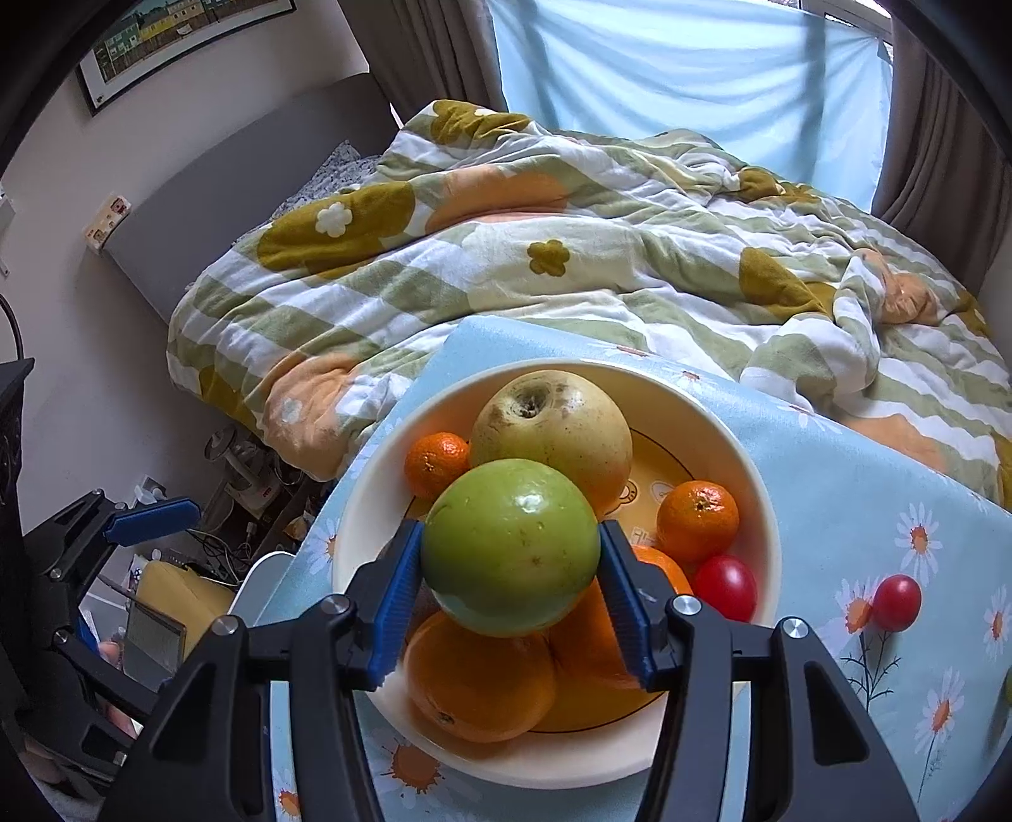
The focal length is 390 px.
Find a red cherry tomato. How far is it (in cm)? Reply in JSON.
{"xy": [728, 585], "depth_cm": 12.3}
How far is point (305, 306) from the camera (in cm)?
59.8
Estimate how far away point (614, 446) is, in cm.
14.8
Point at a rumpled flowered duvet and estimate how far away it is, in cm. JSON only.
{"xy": [570, 265], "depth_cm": 54.5}
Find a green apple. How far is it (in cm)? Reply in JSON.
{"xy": [510, 547], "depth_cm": 9.4}
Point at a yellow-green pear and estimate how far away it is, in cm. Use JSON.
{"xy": [557, 417], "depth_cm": 14.3}
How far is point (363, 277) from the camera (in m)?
0.592
